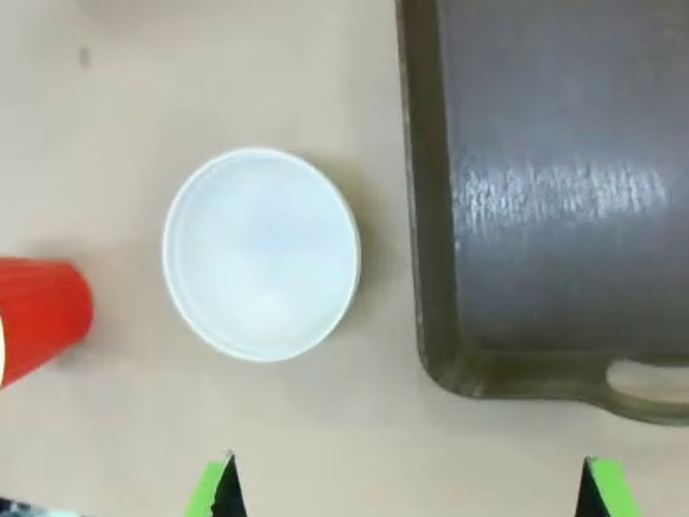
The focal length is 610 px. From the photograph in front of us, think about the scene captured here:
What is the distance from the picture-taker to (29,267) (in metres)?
0.363

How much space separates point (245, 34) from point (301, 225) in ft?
0.406

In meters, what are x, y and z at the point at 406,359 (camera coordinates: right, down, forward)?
(0.035, 0.058, 0.350)

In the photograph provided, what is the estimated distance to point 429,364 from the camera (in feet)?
1.040

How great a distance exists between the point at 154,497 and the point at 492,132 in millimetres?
346

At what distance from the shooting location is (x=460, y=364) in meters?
0.329

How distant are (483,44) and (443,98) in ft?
0.124

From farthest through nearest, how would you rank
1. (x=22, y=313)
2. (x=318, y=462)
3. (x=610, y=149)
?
(x=318, y=462)
(x=22, y=313)
(x=610, y=149)

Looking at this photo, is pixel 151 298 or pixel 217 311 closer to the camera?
pixel 217 311

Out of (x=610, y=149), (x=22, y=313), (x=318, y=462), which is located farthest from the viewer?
(x=318, y=462)

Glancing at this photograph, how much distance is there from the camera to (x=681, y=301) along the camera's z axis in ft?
0.980

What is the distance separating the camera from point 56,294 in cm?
37.3

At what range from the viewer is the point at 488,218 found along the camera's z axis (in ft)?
1.066

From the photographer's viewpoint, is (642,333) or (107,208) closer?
(642,333)

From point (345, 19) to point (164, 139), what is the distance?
0.138m

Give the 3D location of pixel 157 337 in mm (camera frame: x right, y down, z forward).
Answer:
(-127, 51, 400)

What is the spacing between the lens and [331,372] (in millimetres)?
364

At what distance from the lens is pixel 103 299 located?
41.1 cm

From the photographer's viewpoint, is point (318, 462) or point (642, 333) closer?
point (642, 333)

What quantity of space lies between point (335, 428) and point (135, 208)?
0.636 ft

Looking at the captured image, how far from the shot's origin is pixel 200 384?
1.294 feet

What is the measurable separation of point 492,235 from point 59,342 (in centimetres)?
28.5

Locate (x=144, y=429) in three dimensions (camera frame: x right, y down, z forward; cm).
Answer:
(-14.6, 12.0, 41.4)
